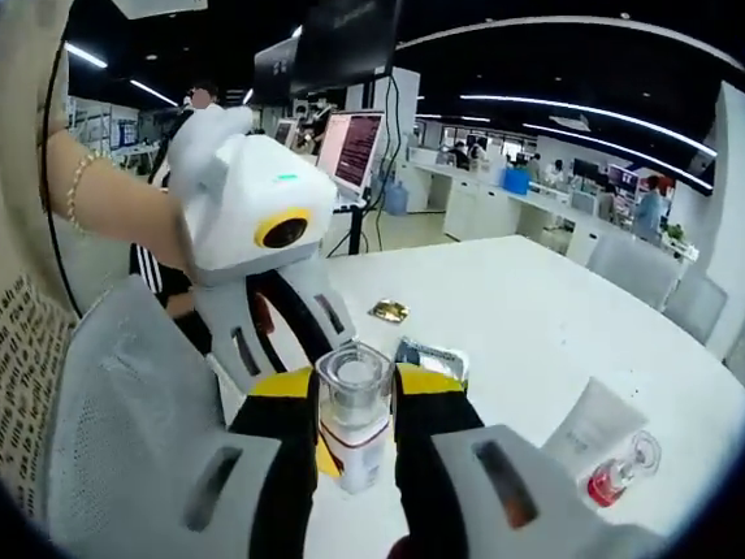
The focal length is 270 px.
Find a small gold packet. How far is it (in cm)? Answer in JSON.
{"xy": [388, 310], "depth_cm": 49.5}
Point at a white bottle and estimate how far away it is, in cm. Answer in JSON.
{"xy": [355, 375], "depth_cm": 10.8}
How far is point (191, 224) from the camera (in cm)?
11.0
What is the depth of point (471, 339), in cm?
42.3
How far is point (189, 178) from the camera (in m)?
0.10
